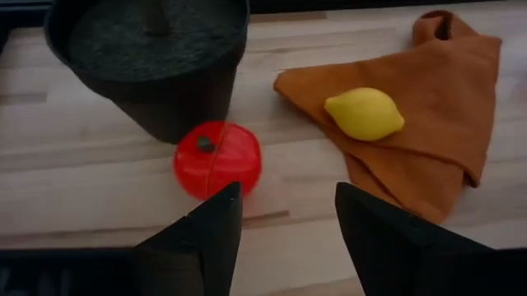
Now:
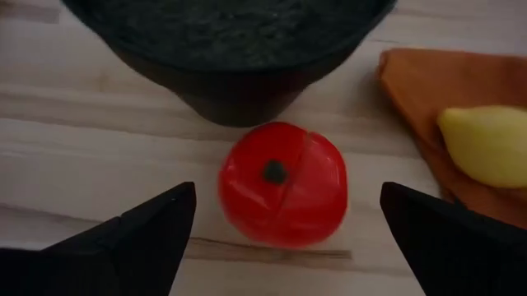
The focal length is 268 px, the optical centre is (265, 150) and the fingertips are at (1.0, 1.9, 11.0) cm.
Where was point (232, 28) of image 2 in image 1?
[162, 66]
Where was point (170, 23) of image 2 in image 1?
[125, 70]
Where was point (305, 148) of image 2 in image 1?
[227, 131]
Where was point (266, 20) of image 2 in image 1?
[180, 59]
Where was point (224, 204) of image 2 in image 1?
[183, 186]
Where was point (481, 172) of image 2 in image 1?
[358, 132]
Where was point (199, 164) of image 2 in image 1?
[165, 173]
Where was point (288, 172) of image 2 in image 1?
[217, 145]
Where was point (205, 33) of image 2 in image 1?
[146, 71]
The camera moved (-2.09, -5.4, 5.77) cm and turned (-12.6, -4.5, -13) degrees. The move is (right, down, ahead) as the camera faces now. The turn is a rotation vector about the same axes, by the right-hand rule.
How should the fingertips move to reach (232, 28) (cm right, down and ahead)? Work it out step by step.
Same point in image 1: (162, 66)
Lens distortion: small
Without the rotation = (162, 66) rotated by (12.6, 4.5, 13) degrees = (206, -23)
Parallax in y = -23 - 28 = -51 px
Pixels from centre = -23 - 150 = -173 px
Depth = (focal length * move down - pixels from centre * move ahead) / parallax = (268 * (-5.4) - (-173) * 5.77) / (-51) = (-1447.2 - (-998.21)) / (-51) = -448.99 / (-51) = 8.8 cm
Right of the camera = (x - centre x) * depth / focal length = (232 - 265) * 8.8 / 268 = -1.1 cm
Down from the camera = (y - centre y) * depth / focal length = (28 - 150) * 8.8 / 268 = -4.0 cm
Offset = (right, down, depth) - fingertips = (-1.1, -4.0, 8.8) - (1.0, 1.9, 11.0) = (-2.1, -5.9, -2.2) cm
Between the fingers? no
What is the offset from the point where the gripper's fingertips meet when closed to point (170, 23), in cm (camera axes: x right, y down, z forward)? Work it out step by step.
Same point in image 1: (125, 70)
Lens distortion: small
Without the rotation = (125, 70) rotated by (12.6, 4.5, 13) degrees = (167, -26)
Parallax in y = -26 - 23 = -49 px
Pixels from centre = -26 - 150 = -176 px
Depth = (focal length * move down - pixels from centre * move ahead) / parallax = (268 * (-5.4) - (-176) * 5.77) / (-49) = (-1447.2 - (-1015.52)) / (-49) = -431.68 / (-49) = 8.8 cm
Right of the camera = (x - centre x) * depth / focal length = (170 - 265) * 8.8 / 268 = -3.1 cm
Down from the camera = (y - centre y) * depth / focal length = (23 - 150) * 8.8 / 268 = -4.2 cm
Offset = (right, down, depth) - fingertips = (-3.1, -4.2, 8.8) - (1.0, 1.9, 11.0) = (-4.1, -6.1, -2.2) cm
Between the fingers? no
